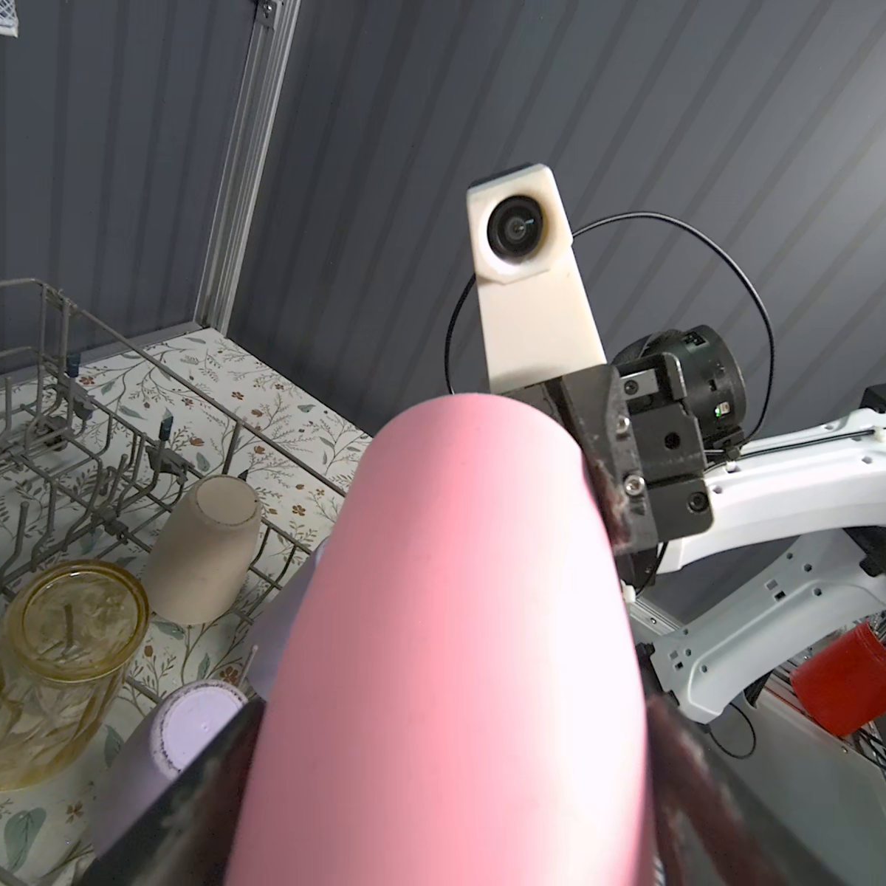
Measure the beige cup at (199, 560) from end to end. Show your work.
True size ~ 12.7 cm
Opposite edges: (176, 622), (231, 477)
Apparent size = sqrt((231 - 176)**2 + (622 - 477)**2) = 155 px
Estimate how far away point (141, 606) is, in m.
0.28
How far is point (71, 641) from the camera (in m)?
0.25
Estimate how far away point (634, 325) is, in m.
0.65
